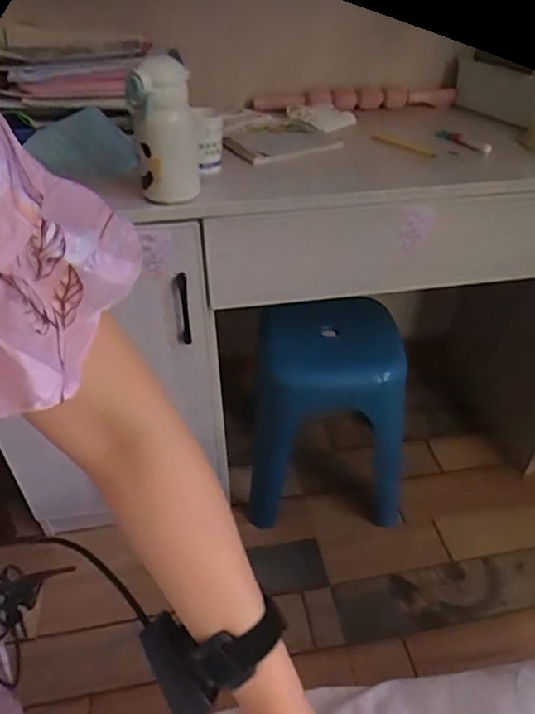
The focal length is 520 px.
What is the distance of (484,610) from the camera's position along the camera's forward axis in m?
1.032

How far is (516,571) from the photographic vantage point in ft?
3.571

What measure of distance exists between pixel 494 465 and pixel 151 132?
43.68 inches

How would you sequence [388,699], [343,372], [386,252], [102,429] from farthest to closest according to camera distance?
[343,372] → [386,252] → [388,699] → [102,429]

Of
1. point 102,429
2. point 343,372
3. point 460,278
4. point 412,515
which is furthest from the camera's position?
point 412,515

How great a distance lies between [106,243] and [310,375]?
0.792m

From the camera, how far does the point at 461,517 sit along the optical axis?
1199mm

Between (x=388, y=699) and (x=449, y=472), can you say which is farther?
(x=449, y=472)

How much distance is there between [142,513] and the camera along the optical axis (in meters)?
0.323

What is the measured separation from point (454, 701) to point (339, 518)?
2.458 ft

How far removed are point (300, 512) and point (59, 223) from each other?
1.078m

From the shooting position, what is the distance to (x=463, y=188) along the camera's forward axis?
2.499 ft

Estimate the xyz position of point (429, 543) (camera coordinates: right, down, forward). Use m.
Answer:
(0.361, 0.416, 1.152)

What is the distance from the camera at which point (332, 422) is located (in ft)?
4.740

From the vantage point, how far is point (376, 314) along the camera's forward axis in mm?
1102

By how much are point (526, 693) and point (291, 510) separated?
778 millimetres

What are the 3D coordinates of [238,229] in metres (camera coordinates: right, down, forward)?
(-0.043, -0.192, 0.774)

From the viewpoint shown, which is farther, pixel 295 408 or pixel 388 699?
pixel 295 408

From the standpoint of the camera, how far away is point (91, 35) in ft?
3.817

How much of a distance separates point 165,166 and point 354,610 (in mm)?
908

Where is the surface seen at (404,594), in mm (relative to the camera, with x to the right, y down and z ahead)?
(286, 495, 1078)

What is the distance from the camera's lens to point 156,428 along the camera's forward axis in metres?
0.307

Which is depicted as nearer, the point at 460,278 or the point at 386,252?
the point at 386,252
